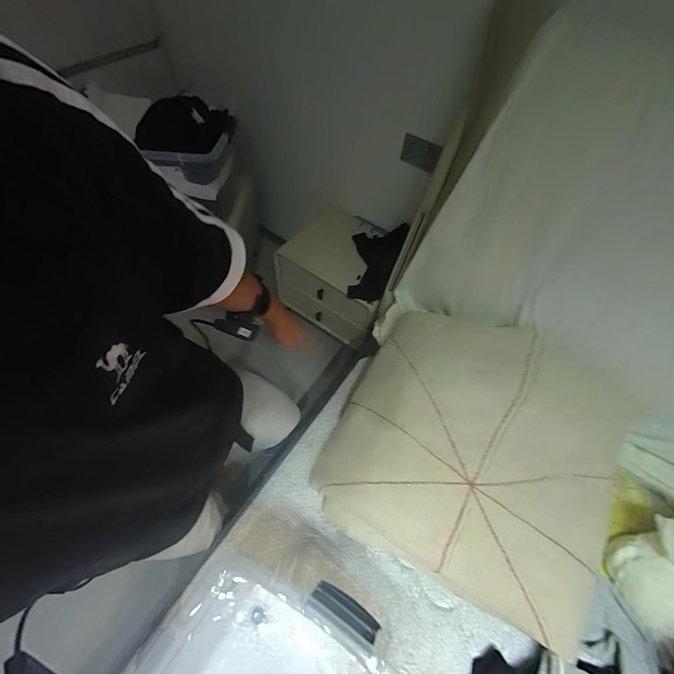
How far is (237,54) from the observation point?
3.480ft

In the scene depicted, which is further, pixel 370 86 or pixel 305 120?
pixel 305 120

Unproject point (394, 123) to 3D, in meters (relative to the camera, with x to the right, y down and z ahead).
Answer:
(0.178, -0.663, 1.020)

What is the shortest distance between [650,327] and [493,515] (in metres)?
0.552

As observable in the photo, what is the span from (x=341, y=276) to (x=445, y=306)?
0.423 m

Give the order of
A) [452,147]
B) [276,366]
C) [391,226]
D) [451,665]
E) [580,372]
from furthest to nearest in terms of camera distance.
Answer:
[276,366] > [391,226] > [452,147] > [580,372] > [451,665]

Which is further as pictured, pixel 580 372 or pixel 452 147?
pixel 452 147

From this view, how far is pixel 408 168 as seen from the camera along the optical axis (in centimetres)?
114.7

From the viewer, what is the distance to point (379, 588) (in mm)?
756

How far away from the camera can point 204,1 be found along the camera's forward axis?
3.163ft

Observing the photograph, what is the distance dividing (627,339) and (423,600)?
2.531 ft

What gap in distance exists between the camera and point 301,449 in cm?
90.9

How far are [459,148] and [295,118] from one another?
604mm

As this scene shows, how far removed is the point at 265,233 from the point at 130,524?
1698 millimetres

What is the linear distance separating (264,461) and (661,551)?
119.3 cm

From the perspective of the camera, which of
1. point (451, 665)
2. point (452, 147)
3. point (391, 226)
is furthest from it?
point (391, 226)

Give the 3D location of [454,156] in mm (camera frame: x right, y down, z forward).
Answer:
(342, -528, 961)

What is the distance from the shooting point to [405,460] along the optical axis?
75.9cm

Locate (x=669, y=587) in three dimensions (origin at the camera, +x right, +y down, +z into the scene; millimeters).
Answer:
(707, 533, 699)

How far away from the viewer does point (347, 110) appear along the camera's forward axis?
3.347 ft

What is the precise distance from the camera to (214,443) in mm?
424

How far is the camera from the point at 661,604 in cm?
69.9

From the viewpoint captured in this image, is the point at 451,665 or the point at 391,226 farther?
the point at 391,226
